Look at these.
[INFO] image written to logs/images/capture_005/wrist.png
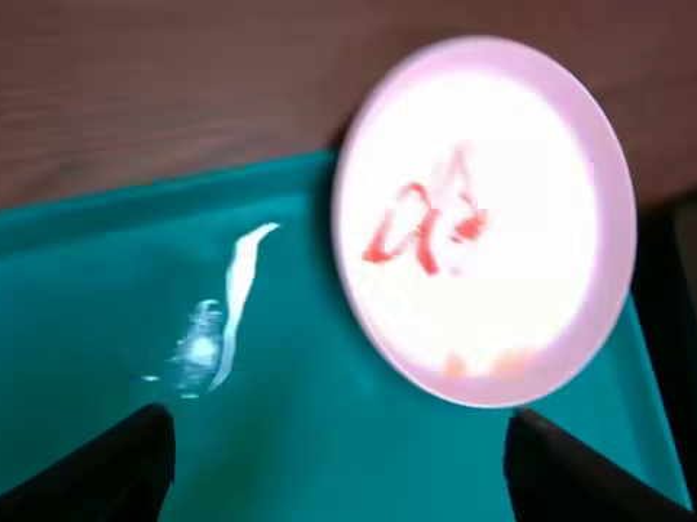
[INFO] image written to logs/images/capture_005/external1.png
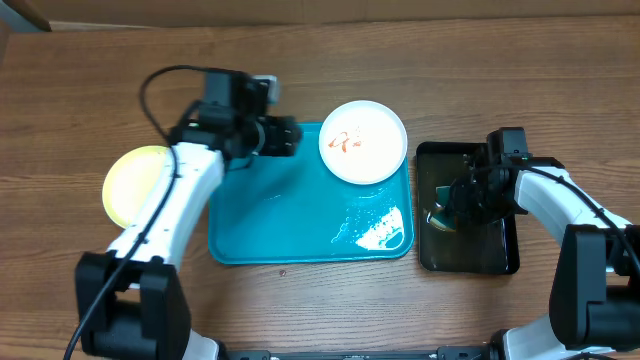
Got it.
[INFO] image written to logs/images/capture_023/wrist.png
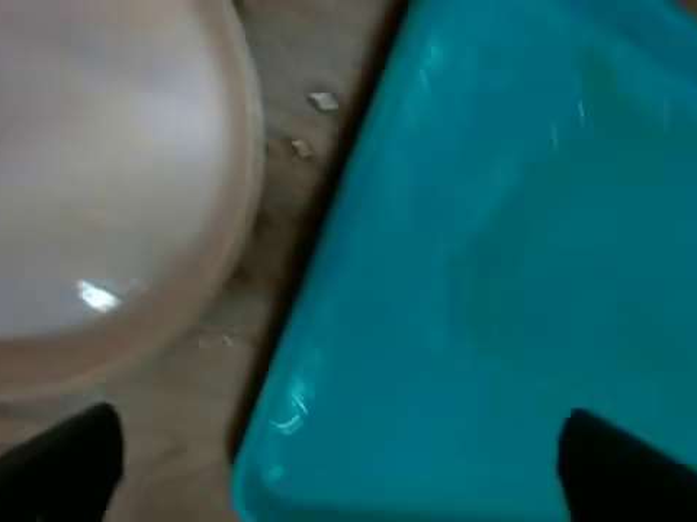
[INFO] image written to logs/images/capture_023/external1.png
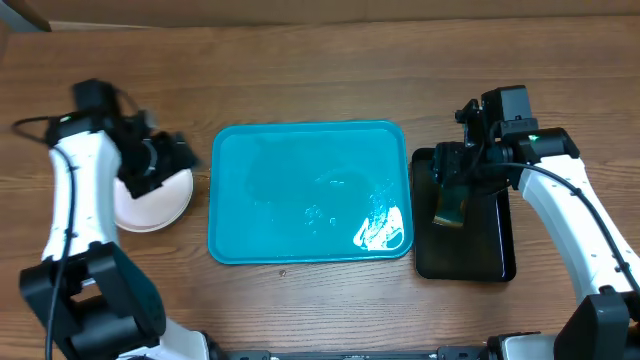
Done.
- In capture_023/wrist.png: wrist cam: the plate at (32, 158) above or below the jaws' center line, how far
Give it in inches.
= 1.3 up
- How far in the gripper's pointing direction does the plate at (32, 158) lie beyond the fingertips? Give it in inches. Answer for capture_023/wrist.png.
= 3.6
